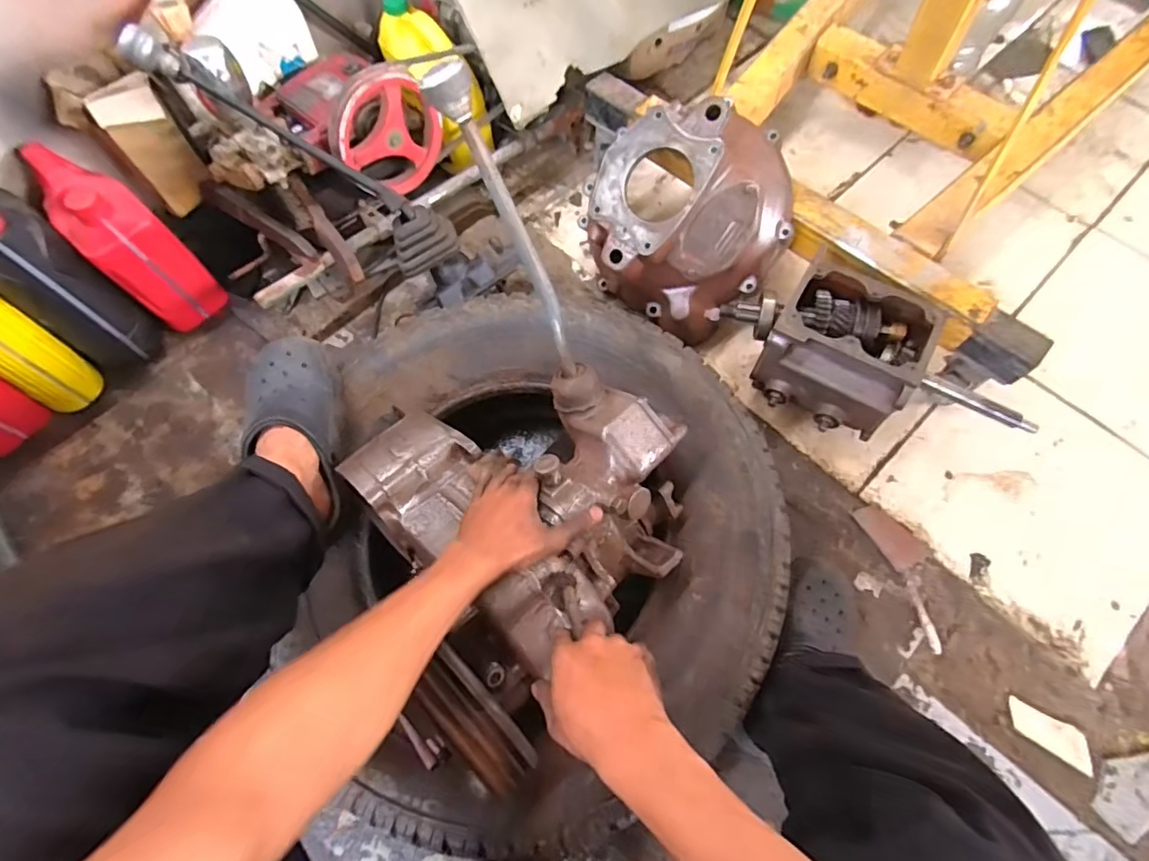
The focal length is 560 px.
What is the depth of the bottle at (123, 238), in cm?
93.1
